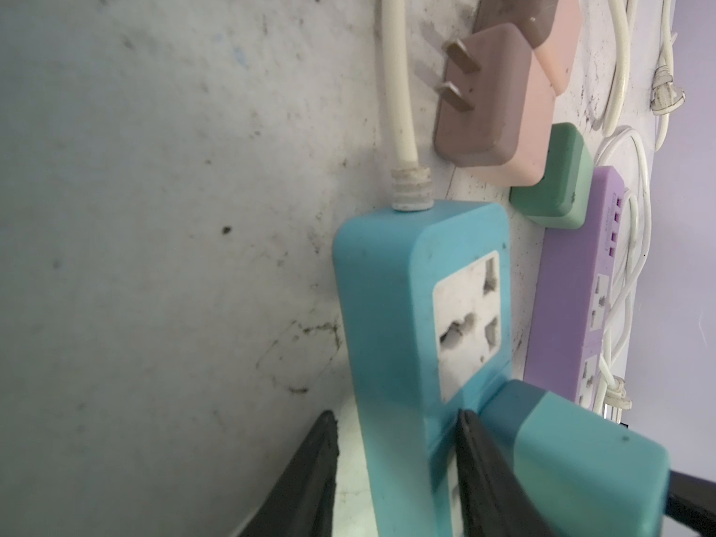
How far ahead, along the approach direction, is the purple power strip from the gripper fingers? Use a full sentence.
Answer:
Moving straight along its axis, the tool tip reaches the level of the purple power strip after 4.2 inches.
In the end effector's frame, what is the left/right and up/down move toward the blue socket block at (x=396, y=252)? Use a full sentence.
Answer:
Lining up the fingers on the blue socket block at (x=396, y=252) means moving them 0.0 inches to the left and 2.1 inches up.
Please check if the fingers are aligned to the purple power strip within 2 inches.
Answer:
no
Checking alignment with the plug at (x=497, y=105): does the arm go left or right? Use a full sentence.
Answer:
The plug at (x=497, y=105) is positioned to the gripper's right.
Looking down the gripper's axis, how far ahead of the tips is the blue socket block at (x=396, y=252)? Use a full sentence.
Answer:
Counting only the direction the gripper points, the blue socket block at (x=396, y=252) is ahead of the jaw tips by 0.3 inches.
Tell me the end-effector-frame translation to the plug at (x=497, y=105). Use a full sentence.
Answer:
The TCP reaches the plug at (x=497, y=105) after a tool-frame translation of 1.3 inches to the right, 3.2 inches up and 2.0 inches forward.
